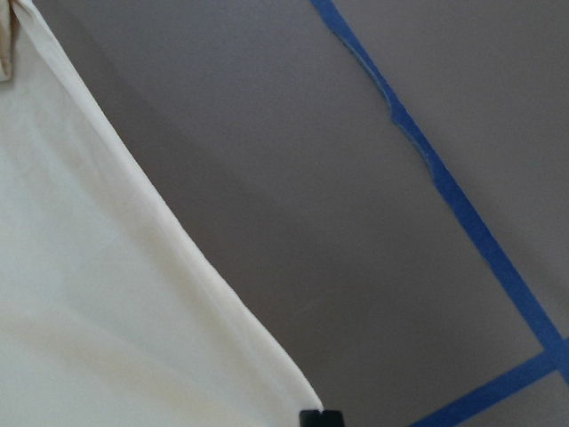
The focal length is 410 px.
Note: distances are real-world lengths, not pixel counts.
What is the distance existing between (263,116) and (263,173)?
33 millimetres

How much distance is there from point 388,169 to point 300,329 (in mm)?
96

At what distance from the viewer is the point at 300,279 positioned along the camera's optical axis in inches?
8.65

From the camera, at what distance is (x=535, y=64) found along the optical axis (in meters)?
0.211

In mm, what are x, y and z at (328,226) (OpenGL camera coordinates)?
(23, -8, -220)

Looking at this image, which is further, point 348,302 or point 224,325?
point 348,302

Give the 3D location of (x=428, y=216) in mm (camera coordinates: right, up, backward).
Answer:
(73, -2, -212)

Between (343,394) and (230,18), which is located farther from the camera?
(230,18)

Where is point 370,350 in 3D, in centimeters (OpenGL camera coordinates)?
(4.3, -7.0, -21.0)

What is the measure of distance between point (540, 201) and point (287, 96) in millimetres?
142

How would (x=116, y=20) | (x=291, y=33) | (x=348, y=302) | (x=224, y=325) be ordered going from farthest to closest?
(x=116, y=20) > (x=291, y=33) > (x=348, y=302) > (x=224, y=325)

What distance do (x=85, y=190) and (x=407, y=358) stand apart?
203mm

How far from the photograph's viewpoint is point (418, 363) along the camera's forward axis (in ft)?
0.673

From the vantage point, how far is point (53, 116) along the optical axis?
25.6cm

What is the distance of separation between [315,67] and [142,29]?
11.1 centimetres

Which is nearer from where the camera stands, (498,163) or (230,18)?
(498,163)

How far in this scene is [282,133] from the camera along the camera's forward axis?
0.756 ft

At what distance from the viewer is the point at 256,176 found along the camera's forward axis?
230 mm

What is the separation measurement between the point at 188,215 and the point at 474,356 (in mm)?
167

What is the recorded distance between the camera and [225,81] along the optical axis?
24.0 centimetres

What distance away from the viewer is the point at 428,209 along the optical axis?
0.697 feet

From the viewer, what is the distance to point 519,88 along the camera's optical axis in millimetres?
211

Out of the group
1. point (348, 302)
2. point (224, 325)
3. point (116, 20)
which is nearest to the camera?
point (224, 325)
